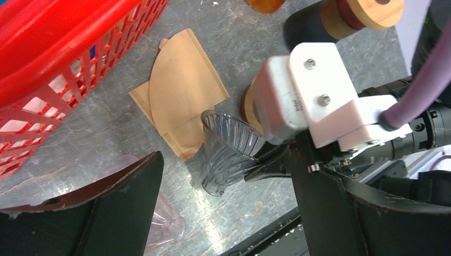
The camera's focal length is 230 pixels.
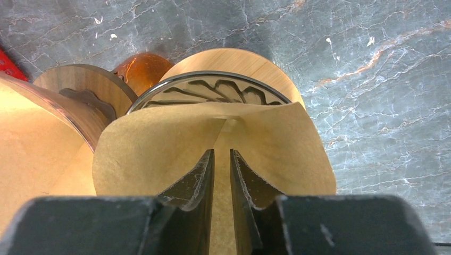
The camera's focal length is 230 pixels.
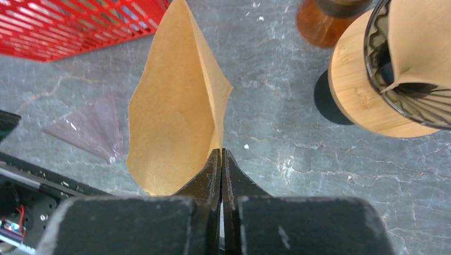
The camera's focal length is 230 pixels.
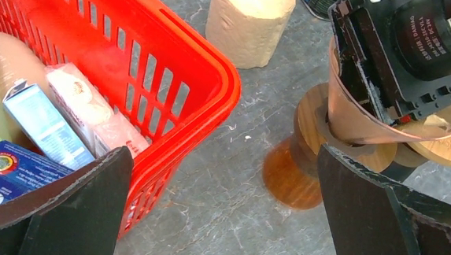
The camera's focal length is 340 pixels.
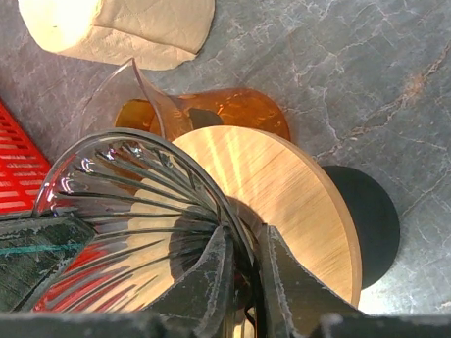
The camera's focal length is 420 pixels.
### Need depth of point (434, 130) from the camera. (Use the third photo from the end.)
193 mm

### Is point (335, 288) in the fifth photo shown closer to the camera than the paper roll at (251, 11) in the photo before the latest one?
yes

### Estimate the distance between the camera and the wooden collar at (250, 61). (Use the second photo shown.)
150 mm

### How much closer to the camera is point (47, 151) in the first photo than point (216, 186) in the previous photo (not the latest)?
171 mm

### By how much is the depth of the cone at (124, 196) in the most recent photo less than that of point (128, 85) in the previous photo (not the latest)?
98 mm

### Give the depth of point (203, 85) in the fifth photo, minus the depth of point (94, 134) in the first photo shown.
103 mm

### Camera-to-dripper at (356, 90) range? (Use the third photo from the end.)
202 mm

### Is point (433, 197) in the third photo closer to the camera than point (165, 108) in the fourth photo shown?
no

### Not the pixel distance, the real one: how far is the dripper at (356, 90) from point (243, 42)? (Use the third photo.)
210 mm

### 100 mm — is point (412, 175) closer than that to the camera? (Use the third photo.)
no

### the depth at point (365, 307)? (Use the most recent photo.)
290 mm

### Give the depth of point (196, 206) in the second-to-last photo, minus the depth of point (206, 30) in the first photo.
55 mm

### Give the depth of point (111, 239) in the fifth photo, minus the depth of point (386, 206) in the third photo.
-149 mm

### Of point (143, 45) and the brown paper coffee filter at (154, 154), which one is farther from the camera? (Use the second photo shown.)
point (143, 45)

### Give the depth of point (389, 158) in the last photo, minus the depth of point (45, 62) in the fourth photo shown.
-104 mm

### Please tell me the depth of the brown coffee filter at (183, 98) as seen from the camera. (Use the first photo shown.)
313 mm

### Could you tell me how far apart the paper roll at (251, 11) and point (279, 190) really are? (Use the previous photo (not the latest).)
223 mm

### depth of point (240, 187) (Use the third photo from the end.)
86 mm

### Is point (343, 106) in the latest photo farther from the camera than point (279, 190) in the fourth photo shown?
no

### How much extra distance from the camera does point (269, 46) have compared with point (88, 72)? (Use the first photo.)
210 mm

